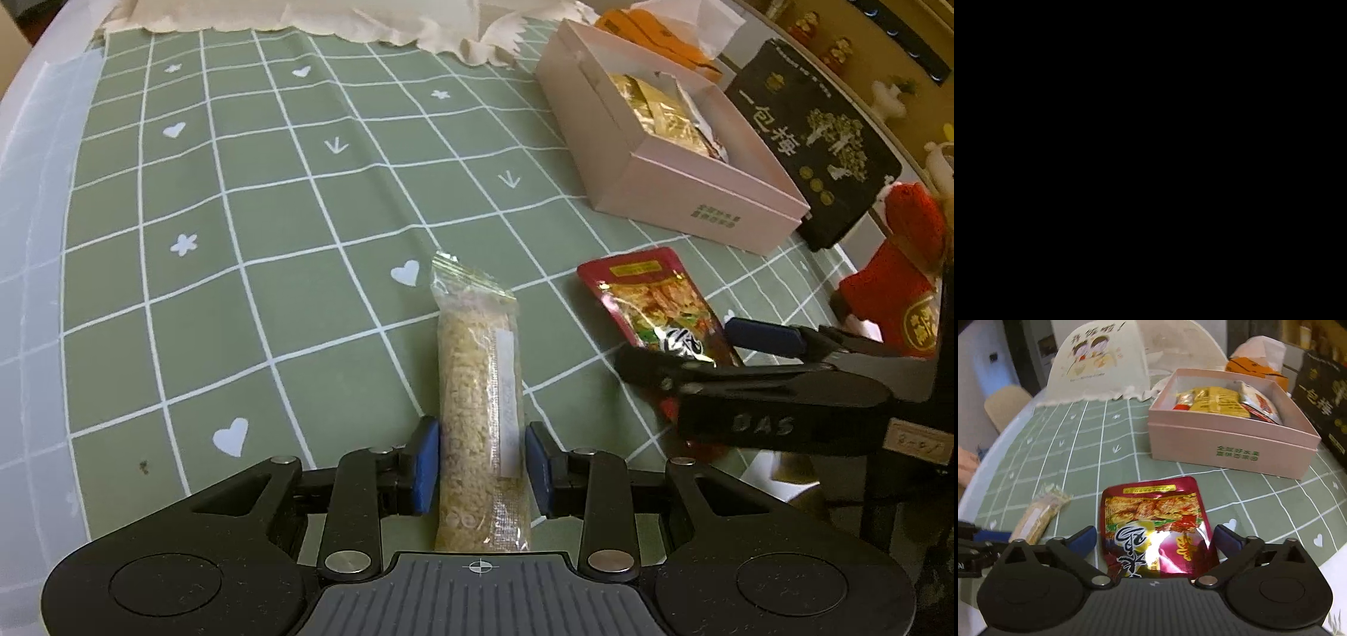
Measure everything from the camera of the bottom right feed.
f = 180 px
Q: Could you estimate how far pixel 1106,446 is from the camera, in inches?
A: 9.8
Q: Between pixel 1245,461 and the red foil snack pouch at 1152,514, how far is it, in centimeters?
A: 12.4
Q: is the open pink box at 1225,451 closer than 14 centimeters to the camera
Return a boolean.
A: False
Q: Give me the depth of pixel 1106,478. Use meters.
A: 0.209
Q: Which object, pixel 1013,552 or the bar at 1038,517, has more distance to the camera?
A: bar at 1038,517
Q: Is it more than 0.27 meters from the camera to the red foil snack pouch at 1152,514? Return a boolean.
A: False
